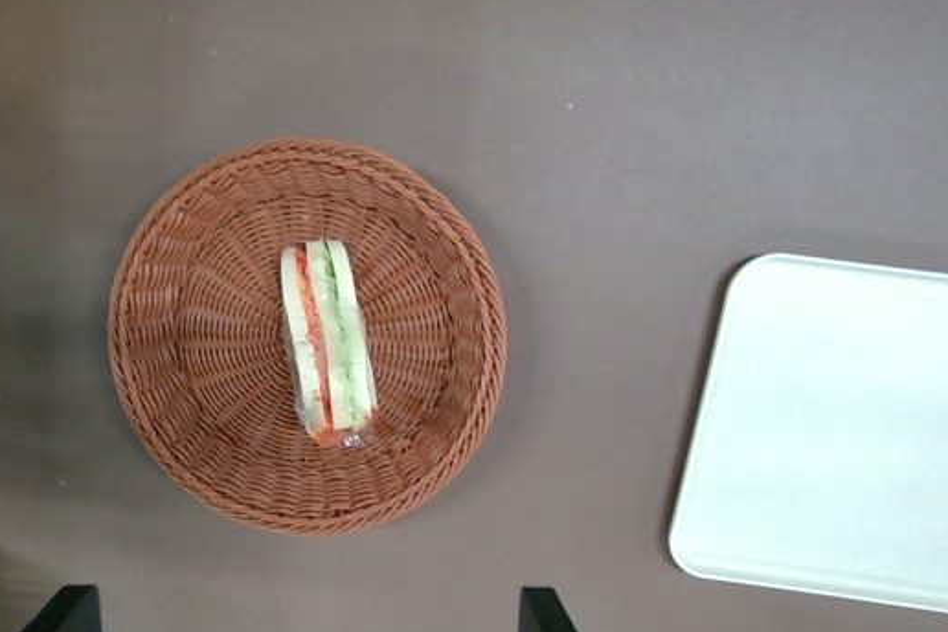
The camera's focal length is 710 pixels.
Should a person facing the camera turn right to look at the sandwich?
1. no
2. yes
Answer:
2
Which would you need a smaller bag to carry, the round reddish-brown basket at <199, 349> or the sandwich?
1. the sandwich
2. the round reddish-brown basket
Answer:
1
